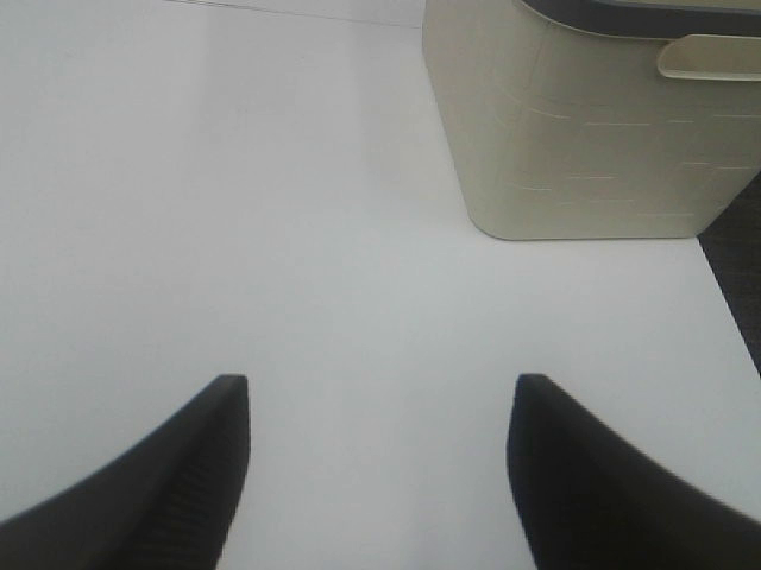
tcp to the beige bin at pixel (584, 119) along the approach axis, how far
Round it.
28cm from the fingertips.
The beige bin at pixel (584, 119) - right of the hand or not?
Yep.
